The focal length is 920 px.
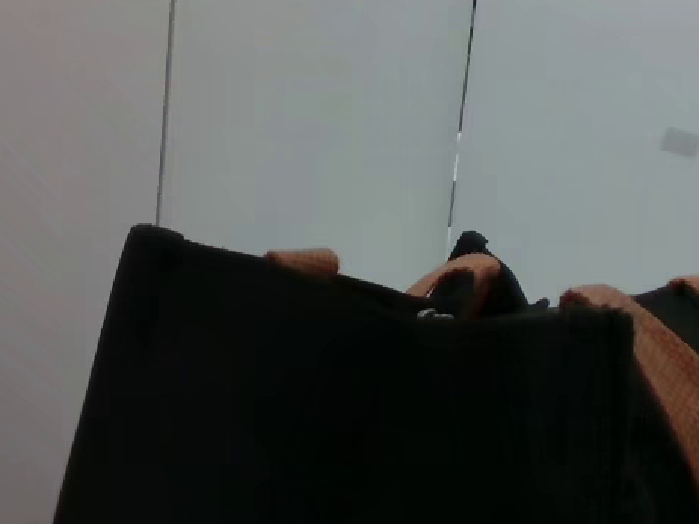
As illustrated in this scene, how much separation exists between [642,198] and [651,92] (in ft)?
0.300

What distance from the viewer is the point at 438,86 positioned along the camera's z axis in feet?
2.754

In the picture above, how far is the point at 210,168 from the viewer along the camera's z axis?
1.925 feet

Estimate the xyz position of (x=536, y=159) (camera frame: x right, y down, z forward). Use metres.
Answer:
(0.173, -0.095, 0.850)

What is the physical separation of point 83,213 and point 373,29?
32.3 centimetres

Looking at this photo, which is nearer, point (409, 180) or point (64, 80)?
point (64, 80)

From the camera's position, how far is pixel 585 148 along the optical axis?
32.62 inches

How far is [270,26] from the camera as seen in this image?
24.30 inches

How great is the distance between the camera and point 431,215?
0.866m

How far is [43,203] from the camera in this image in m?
0.477

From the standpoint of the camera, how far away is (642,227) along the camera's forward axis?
2.654 feet

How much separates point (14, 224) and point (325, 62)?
29.2 centimetres

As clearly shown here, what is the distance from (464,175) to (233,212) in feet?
1.092

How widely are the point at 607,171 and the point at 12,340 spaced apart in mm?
543

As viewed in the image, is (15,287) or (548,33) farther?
(548,33)

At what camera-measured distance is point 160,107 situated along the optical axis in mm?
540

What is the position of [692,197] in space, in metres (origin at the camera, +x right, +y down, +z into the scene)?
(0.291, -0.055, 0.788)

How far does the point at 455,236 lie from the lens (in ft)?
2.925

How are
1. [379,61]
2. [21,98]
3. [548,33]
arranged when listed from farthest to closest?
[548,33] > [379,61] > [21,98]

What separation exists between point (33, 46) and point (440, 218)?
1.623 ft

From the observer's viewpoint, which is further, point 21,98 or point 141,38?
point 141,38

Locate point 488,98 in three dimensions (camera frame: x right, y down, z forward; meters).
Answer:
(0.131, -0.154, 0.868)

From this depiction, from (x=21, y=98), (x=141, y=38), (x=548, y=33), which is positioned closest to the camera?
(x=21, y=98)
